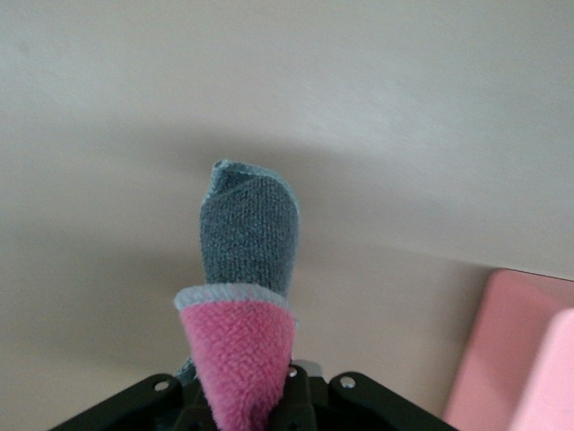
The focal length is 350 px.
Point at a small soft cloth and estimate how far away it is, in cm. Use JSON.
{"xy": [238, 321], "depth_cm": 10.6}
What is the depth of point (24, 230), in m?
0.35
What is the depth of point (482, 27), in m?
0.28
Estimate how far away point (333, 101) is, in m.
0.30
